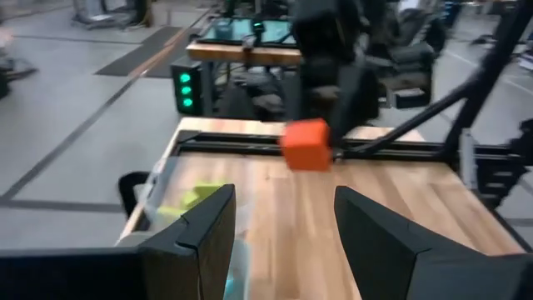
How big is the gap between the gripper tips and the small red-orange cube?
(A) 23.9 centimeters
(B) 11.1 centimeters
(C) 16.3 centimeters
B
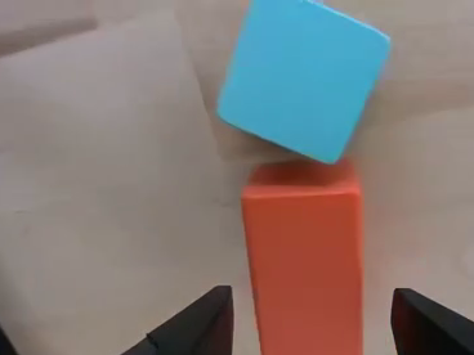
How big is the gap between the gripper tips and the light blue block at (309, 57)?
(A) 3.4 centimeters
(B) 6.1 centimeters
B
